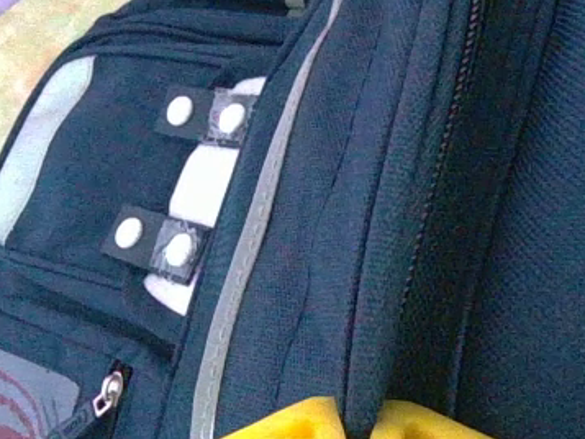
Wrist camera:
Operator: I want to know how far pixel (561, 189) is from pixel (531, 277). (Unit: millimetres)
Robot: 14
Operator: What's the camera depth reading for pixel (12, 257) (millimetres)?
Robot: 304
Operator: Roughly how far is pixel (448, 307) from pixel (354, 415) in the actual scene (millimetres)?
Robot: 24
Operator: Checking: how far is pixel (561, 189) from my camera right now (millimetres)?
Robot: 91
